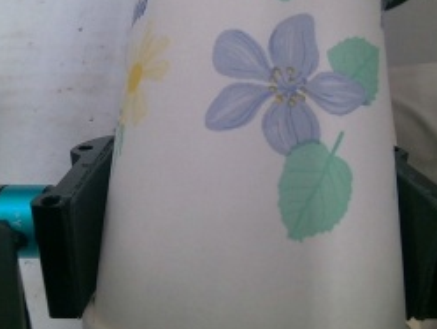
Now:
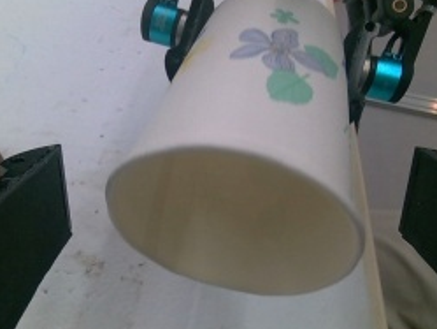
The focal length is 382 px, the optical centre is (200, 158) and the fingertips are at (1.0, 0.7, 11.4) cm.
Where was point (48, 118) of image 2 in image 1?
[14, 15]
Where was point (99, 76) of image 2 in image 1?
out of view
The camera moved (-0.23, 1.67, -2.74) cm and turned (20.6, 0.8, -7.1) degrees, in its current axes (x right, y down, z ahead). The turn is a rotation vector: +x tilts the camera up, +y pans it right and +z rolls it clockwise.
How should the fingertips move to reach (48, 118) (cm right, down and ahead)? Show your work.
Match in image 1: (14, 15)
Lens distortion: small
Without the rotation = (14, 15) rotated by (-20.6, -0.8, 7.1) degrees = (31, 137)
Shift in y = 137 - 118 = 19 px
Pixels from centre = 137 - 158 = -21 px
Depth = (focal length * move down - pixels from centre * move ahead) / shift = (382 * 1.67 - (-21) * (-2.74)) / 19 = (637.94 - 57.54) / 19 = 580.4 / 19 = 30.5 cm
Right of the camera = (x - centre x) * depth / focal length = (48 - 200) * 30.5 / 382 = -12.1 cm
Down from the camera = (y - centre y) * depth / focal length = (118 - 158) * 30.5 / 382 = -3.2 cm
From the fingertips = (right, down, depth) - fingertips = (-12.1, -3.2, 30.5) - (1.0, 0.7, 11.4) = (-13.1, -3.9, 19.1) cm
Would closing now pinch that exact spot? no
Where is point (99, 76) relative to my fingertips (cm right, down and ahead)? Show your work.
Match in image 1: out of view, so can't triangulate
Estimated depth ~ 34.8 cm
Right of the camera = (x - centre x) * depth / focal length = (99 - 200) * 34.8 / 382 = -9.2 cm
Down from the camera = (y - centre y) * depth / focal length = (76 - 158) * 34.8 / 382 = -7.5 cm
From the fingertips = (right, down, depth) - fingertips = (-9.2, -7.5, 34.8) - (1.0, 0.7, 11.4) = (-10.2, -8.2, 23.4) cm
Would closing now pinch that exact spot? no
